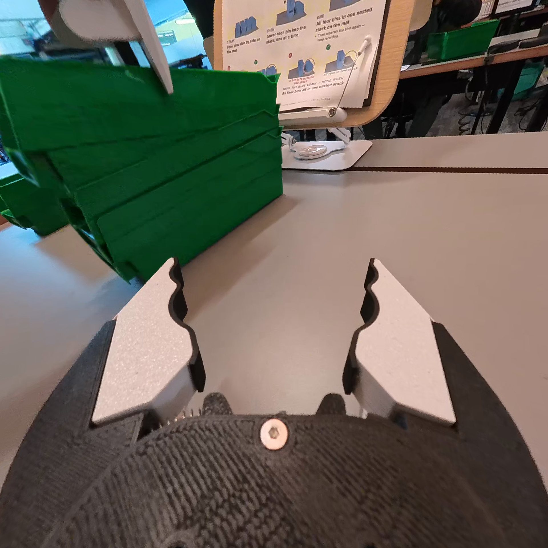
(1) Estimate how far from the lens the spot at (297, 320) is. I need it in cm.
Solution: 21.2 centimeters.
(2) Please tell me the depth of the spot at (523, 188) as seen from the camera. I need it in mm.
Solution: Looks like 292 millimeters.
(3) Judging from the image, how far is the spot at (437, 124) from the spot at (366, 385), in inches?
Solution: The distance is about 130.0 inches.
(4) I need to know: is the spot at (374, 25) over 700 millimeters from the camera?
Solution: no
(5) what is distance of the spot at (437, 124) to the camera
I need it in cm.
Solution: Somewhere near 240.7 centimeters.
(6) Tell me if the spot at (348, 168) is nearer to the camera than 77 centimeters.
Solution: yes
